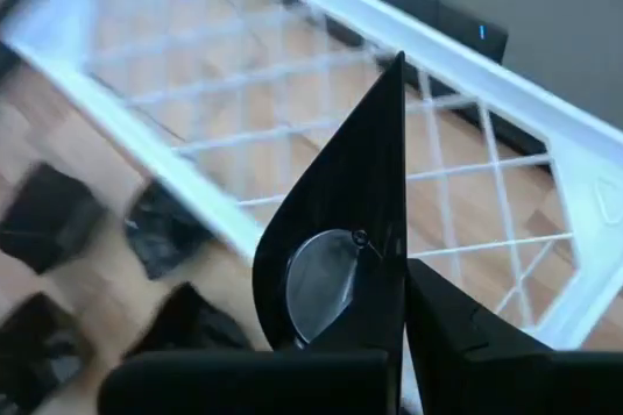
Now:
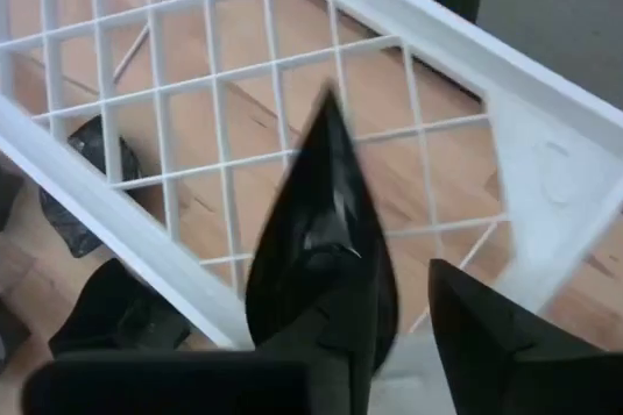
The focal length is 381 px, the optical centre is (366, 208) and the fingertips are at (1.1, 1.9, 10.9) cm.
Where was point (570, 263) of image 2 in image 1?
out of view
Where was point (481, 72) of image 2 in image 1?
[543, 122]
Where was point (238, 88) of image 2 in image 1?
[307, 141]
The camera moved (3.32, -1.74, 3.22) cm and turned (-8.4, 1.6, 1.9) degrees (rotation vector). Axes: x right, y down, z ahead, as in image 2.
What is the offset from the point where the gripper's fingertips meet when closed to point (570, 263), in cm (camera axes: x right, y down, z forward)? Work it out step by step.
Match in image 1: out of view, so can't triangulate
Estimated depth: about 11.1 cm
Right of the camera = (x - centre x) * depth / focal length = (570 - 366) * 11.1 / 381 = 5.9 cm
Down from the camera = (y - centre y) * depth / focal length = (263 - 208) * 11.1 / 381 = 1.6 cm
Offset = (right, down, depth) - fingertips = (5.9, 1.6, 11.1) - (1.1, 1.9, 10.9) = (4.8, -0.3, 0.2) cm
Is that point where the fingertips would close? maybe
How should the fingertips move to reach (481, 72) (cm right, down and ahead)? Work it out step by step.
Match in image 1: (543, 122)
Lens distortion: small
Without the rotation = (543, 122) rotated by (8.4, -1.6, -1.9) degrees = (534, 56)
Disparity in x = 534 - 481 = 53 px
Pixels from centre = 534 - 366 = 168 px
Depth = (focal length * move right - pixels from centre * move ahead) / disparity = (381 * 3.32 - 168 * 3.22) / 53 = (1264.92 - 540.96) / 53 = 723.96 / 53 = 13.7 cm
Right of the camera = (x - centre x) * depth / focal length = (481 - 366) * 13.7 / 381 = 4.1 cm
Down from the camera = (y - centre y) * depth / focal length = (72 - 208) * 13.7 / 381 = -4.9 cm
Offset = (right, down, depth) - fingertips = (4.1, -4.9, 13.7) - (1.1, 1.9, 10.9) = (3.0, -6.8, 2.8) cm
Is that point where the fingertips would close? no
